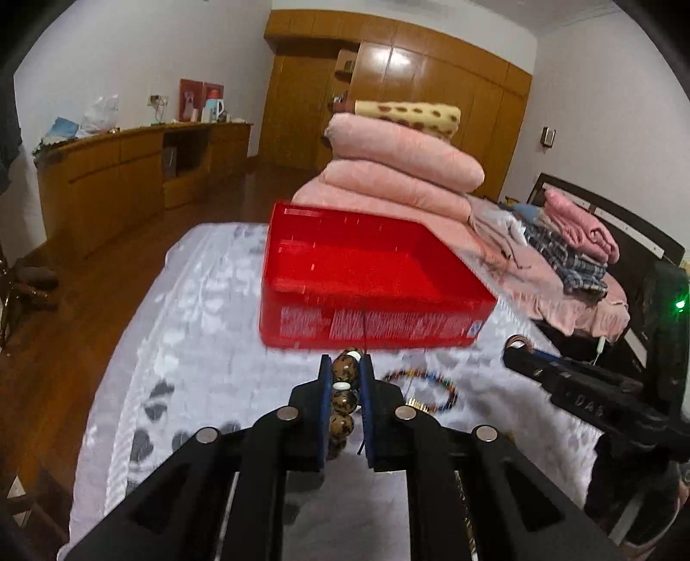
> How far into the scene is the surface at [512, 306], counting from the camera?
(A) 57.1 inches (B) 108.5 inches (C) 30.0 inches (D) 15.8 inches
D
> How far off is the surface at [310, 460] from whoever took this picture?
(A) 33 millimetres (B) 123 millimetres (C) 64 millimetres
C
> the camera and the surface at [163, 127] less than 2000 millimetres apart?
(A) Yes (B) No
A
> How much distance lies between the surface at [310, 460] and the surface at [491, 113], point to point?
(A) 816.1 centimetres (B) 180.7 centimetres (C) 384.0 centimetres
C
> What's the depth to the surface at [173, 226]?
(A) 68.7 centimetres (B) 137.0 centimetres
B
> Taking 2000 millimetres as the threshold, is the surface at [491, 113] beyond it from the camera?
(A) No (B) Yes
B
